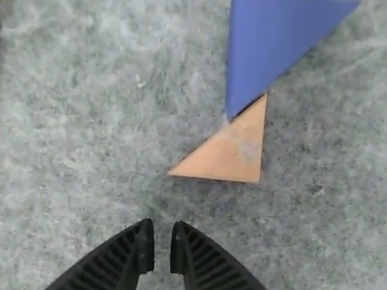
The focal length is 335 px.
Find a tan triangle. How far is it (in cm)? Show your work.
Position in the image: (231, 151)
Endpoints: (216, 132), (256, 183)
Apparent size = sqrt((256 - 216)**2 + (183 - 132)**2) = 65 px
Real size ~ 2.5 cm
Depth = focal length * real size / apparent size = 335 * 2.5 / 65 = 12.9 cm
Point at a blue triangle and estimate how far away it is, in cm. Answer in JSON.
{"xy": [268, 43], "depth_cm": 12.7}
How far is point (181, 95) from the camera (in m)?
0.134
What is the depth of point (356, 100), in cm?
14.2
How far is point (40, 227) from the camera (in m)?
0.131
